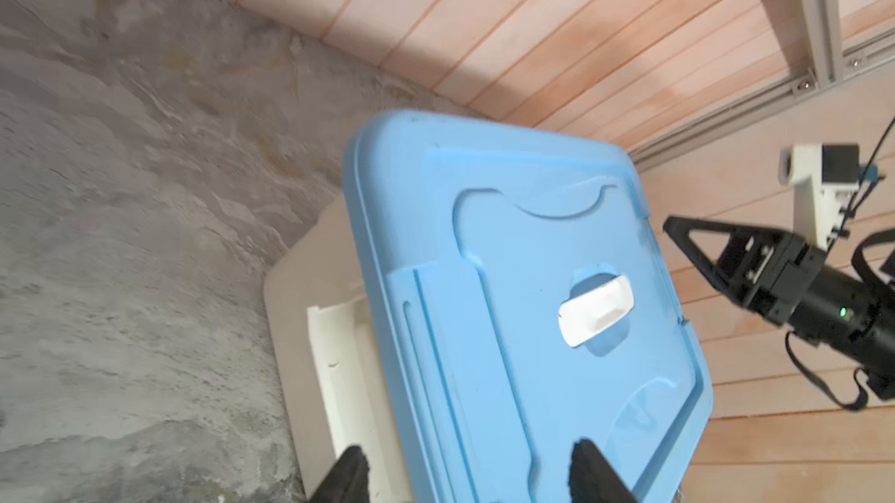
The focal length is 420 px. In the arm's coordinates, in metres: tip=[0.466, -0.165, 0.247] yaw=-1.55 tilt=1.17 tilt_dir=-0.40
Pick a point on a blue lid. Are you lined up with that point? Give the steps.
Blue lid: at (499, 219)
Going straight down, the gripper lands at: (174, 483)
Gap right in the image ≈ 0.074 m
Gap up in the image ≈ 0.114 m
Image right, in the arm's axes = (cos(yaw), sin(yaw)) = (cos(-1.55), sin(-1.55)) = (0.021, -1.000)
Image up, in the arm's axes = (-sin(yaw), cos(yaw)) = (1.000, 0.021)
Move = gap right * image right + gap up * image up = 0.074 * (0.021, -1.000) + 0.114 * (1.000, 0.021) = (0.116, -0.072) m
New position = tip + move = (0.466, -0.165) + (0.116, -0.072) = (0.582, -0.237) m
Length of the move = sqrt(0.116^2 + (-0.072)^2) = 0.137 m
Lined up (within 0.02 m)? 0.137 >= 0.02, so no
